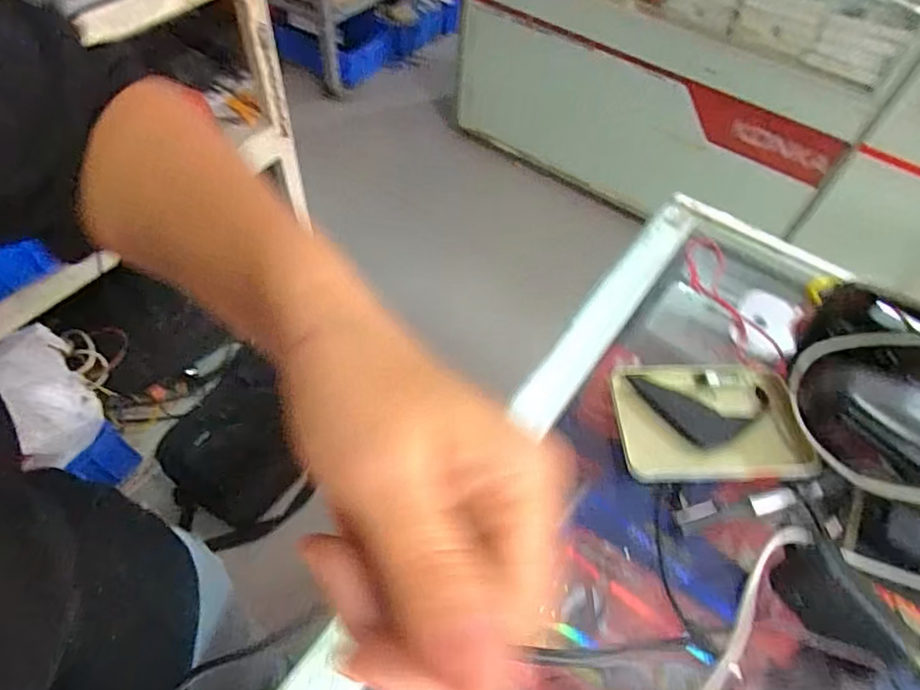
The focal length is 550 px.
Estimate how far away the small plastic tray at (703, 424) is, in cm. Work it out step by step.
Endpoints: (616, 424), (798, 424)
Actual size ≈ 13.5 cm
Apparent size = 798 - 616 = 182 px
Depth = focal length · actual size / apparent size = 550 · 13.5 / 182 = 40.8 cm
